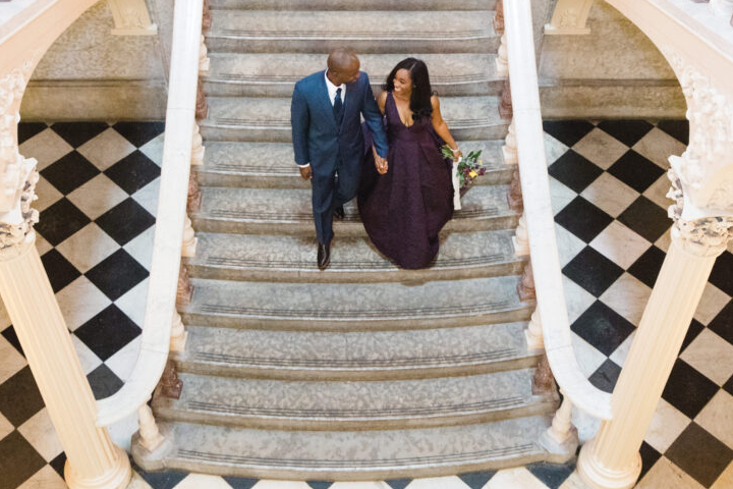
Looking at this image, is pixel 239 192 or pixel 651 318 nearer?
pixel 651 318

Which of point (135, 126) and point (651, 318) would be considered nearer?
point (651, 318)

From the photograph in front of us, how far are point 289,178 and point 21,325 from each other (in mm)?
1950

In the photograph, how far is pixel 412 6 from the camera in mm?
6106

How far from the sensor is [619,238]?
686 centimetres

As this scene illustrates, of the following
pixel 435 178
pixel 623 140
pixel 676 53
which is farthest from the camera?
pixel 623 140

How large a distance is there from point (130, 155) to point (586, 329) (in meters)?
3.81

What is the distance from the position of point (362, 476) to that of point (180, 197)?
6.62 feet

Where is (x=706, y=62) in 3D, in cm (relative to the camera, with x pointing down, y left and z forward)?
(-76, -142, 375)

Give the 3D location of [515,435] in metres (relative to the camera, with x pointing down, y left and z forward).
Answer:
(1.18, -0.92, 5.68)

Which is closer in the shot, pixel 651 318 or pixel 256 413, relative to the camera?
pixel 651 318

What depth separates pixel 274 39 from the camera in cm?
597

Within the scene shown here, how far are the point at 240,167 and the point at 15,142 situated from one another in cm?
209

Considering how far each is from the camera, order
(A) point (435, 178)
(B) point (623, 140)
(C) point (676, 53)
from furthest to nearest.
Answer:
(B) point (623, 140) > (A) point (435, 178) > (C) point (676, 53)

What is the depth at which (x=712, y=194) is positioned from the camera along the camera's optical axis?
3.78 m

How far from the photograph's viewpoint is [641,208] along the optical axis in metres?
7.05

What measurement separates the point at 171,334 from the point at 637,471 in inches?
115

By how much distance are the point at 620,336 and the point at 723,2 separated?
3101mm

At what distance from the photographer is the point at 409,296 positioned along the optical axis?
573 cm

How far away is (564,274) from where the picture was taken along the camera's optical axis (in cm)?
662

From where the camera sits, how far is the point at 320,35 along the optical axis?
5.98m

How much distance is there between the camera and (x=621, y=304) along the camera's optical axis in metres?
6.49

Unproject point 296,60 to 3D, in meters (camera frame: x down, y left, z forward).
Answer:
(-1.23, 0.47, 6.02)
